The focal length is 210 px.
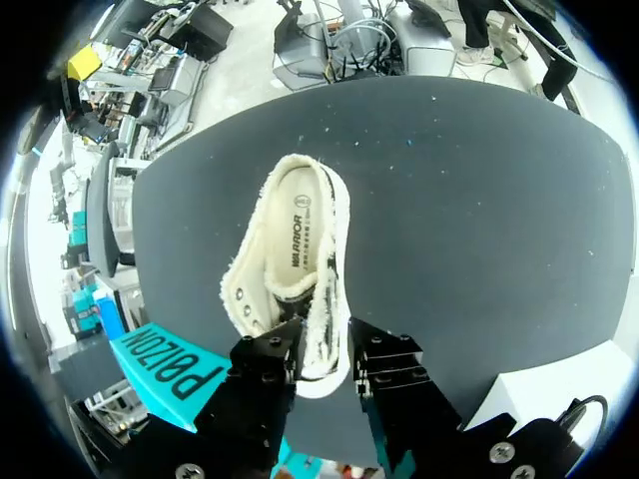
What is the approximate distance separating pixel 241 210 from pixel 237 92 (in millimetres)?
1421

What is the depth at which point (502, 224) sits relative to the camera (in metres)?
0.16

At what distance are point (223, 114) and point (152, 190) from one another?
1.18 metres

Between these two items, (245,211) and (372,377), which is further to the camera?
(245,211)

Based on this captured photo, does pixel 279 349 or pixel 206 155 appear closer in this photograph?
pixel 279 349

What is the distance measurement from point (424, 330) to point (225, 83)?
1.84 m

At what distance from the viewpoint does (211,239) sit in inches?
10.88

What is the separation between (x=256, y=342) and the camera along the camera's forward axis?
86 millimetres

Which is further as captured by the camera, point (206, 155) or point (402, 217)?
point (206, 155)

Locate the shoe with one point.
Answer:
[289,254]

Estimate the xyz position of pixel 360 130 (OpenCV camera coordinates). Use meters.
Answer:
(0.037, -0.119, 0.194)

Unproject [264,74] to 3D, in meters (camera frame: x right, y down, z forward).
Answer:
(-0.405, -1.134, 1.016)

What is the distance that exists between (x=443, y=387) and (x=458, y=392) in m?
0.03

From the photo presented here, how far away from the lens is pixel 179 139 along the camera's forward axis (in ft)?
4.31

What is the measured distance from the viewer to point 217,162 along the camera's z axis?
26.0 centimetres

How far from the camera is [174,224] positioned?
0.31m

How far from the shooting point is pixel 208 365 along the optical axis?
0.28m

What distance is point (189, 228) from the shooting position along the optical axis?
293mm
